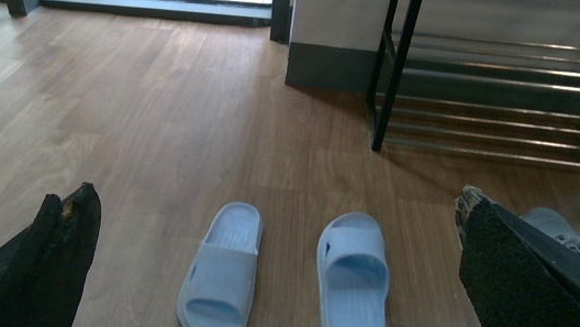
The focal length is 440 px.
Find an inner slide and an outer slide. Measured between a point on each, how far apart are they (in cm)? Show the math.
Inner slide: pixel (355, 285), depth ≈ 59.1 cm
Outer slide: pixel (221, 274), depth ≈ 59.5 cm
Gap in the image plane ≈ 18.2 cm
Depth gap = 59.5 − 59.1 = 0.4 cm
Total distance = √(gap in the image plane² + depth gap²) = √(18.2² + 0.4²) = 18.2 cm
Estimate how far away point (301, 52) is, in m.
1.04
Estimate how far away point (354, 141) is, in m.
0.89
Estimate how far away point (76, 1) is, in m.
1.52
